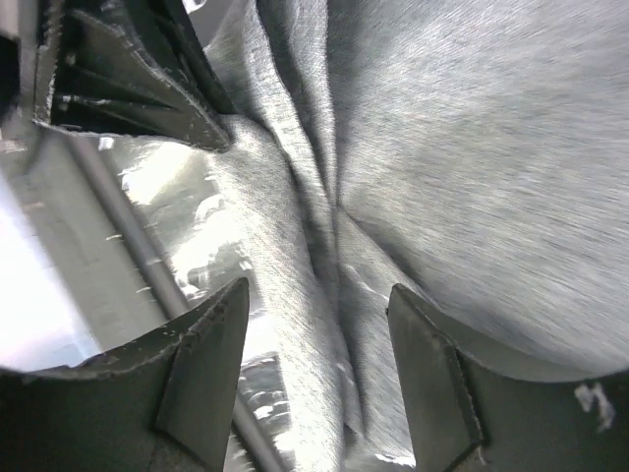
distance camera point [227, 317]
Options: 11.8 cm | 5.7 cm
Answer: 11.8 cm
distance camera point [81, 326]
Options: 21.2 cm | 36.6 cm
Answer: 36.6 cm
distance camera point [278, 219]
Options: 18.6 cm | 27.8 cm
Answer: 18.6 cm
distance camera point [463, 287]
Options: 29.1 cm | 17.7 cm
Answer: 17.7 cm
